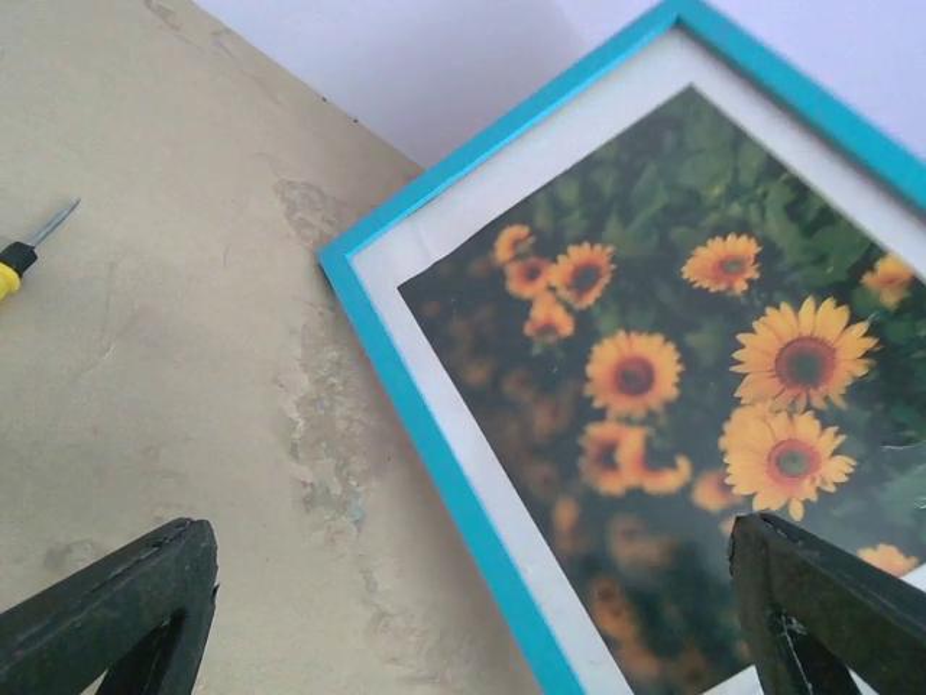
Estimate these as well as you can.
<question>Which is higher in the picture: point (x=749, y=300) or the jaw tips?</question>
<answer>Point (x=749, y=300)</answer>
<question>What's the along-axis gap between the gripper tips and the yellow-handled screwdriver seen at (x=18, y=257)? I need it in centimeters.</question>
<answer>Approximately 19.3 cm</answer>
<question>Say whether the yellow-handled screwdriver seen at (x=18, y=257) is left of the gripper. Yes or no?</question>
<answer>Yes</answer>
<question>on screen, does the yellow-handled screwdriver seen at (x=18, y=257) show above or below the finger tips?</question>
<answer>Above</answer>
